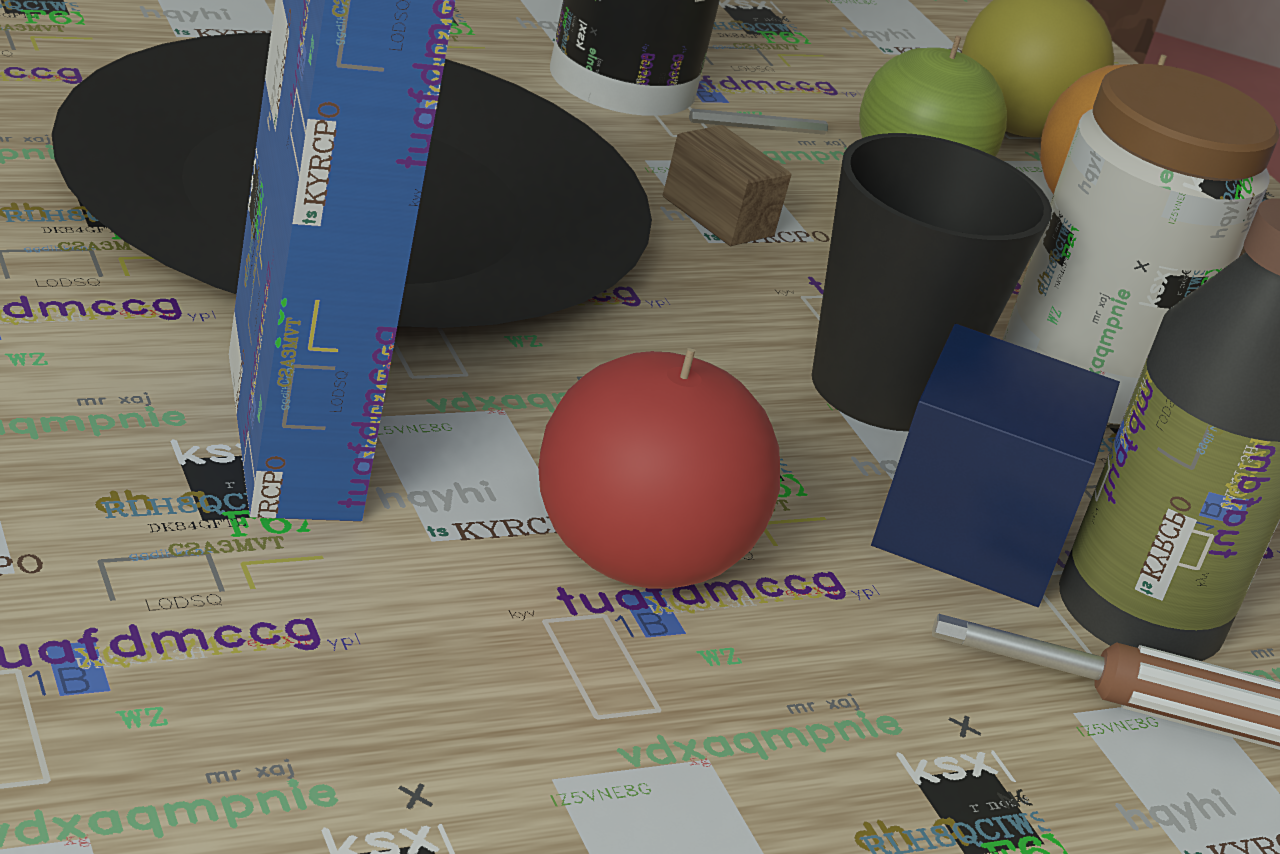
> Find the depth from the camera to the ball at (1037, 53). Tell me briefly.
Estimated at 1.044 metres.
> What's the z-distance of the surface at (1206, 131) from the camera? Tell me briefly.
Close to 0.814 metres.
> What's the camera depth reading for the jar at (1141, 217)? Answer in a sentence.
It's 0.822 metres away.
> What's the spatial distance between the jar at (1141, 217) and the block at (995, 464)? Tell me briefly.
Close to 0.136 metres.
